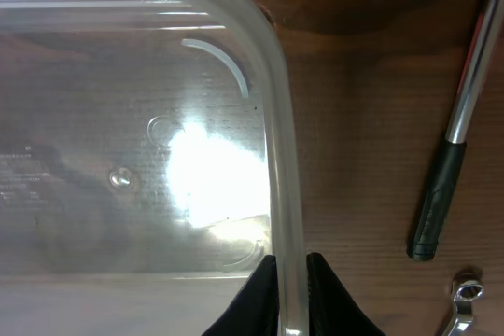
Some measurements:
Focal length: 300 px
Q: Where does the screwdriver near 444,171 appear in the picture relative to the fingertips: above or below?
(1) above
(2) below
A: (1) above
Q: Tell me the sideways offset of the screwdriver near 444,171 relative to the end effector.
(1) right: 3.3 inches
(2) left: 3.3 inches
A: (1) right: 3.3 inches
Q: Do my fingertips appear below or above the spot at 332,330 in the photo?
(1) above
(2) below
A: (1) above
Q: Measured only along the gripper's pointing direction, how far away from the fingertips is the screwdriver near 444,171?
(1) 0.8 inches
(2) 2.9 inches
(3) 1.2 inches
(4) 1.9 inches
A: (2) 2.9 inches
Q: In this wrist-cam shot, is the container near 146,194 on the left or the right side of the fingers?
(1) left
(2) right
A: (1) left
